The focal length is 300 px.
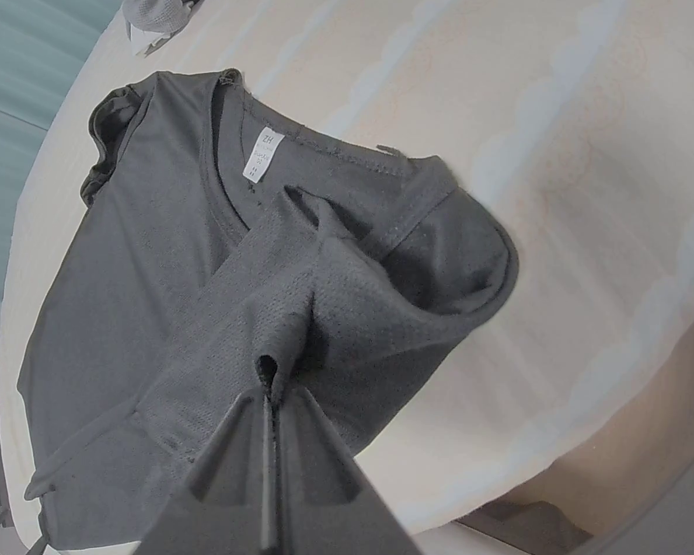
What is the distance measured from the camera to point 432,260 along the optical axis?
10.4 cm

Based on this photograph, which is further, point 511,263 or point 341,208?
point 341,208

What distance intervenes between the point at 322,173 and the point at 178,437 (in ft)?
0.537

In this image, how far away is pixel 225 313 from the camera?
13.6cm

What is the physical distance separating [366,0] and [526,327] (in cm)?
19.0

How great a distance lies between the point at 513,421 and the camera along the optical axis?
0.322 ft

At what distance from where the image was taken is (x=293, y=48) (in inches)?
6.38

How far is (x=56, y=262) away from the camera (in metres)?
0.320

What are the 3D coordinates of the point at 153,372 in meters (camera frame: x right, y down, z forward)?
(-0.115, 0.063, 0.160)

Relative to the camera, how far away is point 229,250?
6.07 inches

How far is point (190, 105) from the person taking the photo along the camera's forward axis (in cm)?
19.2

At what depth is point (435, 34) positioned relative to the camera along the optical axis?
12.1 centimetres

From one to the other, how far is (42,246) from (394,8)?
2.233 feet

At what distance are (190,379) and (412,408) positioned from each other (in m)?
0.105

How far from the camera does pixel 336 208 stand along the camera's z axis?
0.423ft

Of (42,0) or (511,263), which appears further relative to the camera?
(42,0)

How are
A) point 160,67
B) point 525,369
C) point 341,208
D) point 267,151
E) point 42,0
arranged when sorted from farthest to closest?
point 42,0, point 160,67, point 267,151, point 341,208, point 525,369

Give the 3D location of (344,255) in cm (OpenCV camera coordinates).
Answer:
(-0.1, -0.7, 10.2)

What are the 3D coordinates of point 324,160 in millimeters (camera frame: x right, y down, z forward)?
(-9, -55, 138)

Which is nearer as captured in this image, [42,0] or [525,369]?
[525,369]

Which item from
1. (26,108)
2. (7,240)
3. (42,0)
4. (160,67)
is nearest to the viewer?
(160,67)

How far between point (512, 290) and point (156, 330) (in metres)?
0.193

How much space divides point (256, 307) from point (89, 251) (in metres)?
0.271
